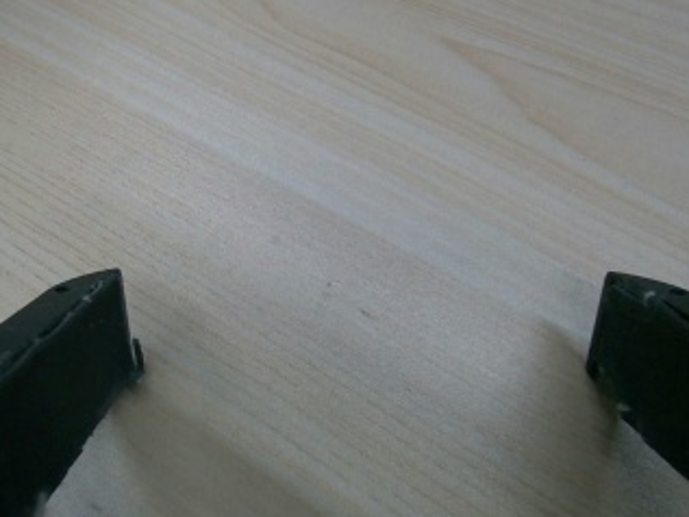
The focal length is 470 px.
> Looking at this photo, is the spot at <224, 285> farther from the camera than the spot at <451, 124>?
No
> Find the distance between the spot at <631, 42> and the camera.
Approx. 15.0 cm
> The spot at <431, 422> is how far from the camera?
Approx. 9.7 cm
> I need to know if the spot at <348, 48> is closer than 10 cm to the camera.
No
